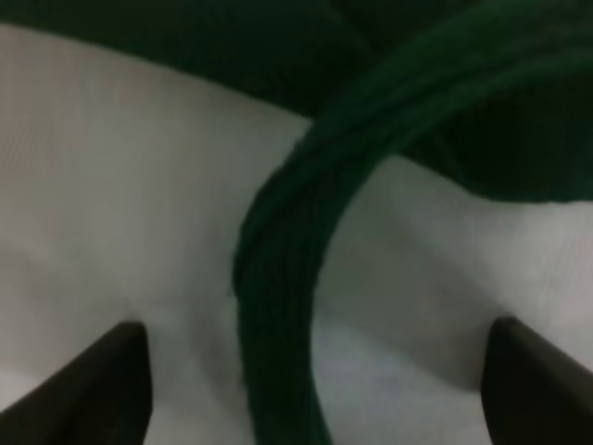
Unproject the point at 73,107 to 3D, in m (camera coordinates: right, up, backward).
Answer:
(-0.044, 0.023, -0.110)

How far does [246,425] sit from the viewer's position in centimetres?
13.3

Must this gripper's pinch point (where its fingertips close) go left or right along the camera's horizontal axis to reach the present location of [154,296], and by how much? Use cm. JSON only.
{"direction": "left", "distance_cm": 3.5}

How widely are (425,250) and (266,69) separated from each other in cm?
4.9

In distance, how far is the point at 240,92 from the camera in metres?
0.108

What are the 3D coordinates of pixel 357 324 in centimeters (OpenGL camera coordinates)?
(1.2, -2.1, -12.2)

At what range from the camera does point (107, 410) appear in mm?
100

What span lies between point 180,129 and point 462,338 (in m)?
0.074

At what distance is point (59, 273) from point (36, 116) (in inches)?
1.28

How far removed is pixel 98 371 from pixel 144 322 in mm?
26

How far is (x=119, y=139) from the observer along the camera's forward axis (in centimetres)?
11.2

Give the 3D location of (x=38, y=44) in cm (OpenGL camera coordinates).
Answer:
(-4.9, 3.4, -10.6)

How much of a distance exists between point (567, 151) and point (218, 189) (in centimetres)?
6.8

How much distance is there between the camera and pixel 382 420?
128 millimetres

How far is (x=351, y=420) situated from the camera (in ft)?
0.420

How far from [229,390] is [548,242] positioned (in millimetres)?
77

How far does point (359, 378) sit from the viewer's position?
12.5 centimetres

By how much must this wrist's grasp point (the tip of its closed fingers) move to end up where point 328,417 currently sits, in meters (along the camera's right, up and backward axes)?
(0.003, -0.013, -0.004)

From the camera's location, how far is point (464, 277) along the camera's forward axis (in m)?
0.119

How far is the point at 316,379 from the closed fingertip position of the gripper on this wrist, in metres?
0.004

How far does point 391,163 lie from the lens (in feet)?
0.367
